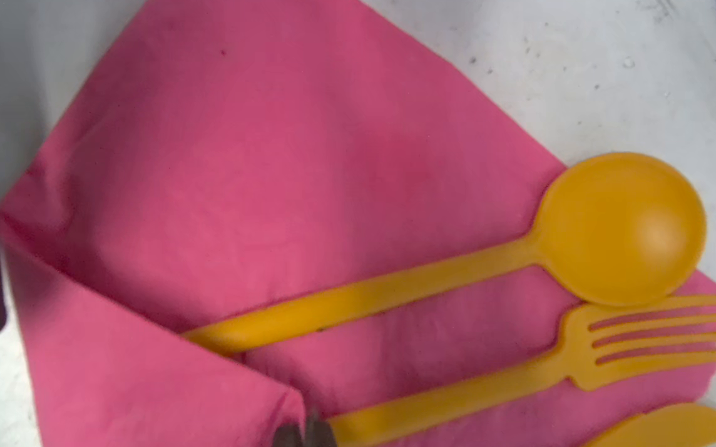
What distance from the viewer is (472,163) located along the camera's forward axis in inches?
5.10

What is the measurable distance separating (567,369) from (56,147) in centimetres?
14.8

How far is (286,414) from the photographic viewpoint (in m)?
0.100

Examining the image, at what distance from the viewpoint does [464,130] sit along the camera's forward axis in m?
0.129

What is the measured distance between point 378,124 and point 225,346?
69 millimetres

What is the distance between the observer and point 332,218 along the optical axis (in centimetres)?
11.4

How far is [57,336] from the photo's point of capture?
0.286 feet

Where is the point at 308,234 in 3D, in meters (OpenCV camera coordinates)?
(-0.014, 0.002, 0.112)

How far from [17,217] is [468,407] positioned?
0.121 metres

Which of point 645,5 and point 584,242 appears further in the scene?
point 645,5

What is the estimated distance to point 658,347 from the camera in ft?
0.481

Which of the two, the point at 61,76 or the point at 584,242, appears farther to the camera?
the point at 584,242

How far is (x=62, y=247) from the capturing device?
9.2 centimetres

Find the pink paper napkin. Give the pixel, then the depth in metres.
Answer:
(257, 134), 0.108 metres

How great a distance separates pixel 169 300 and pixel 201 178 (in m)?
0.030

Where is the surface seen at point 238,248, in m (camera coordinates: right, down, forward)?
(-0.031, 0.006, 0.106)

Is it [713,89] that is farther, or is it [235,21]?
[713,89]

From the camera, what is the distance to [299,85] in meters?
0.113
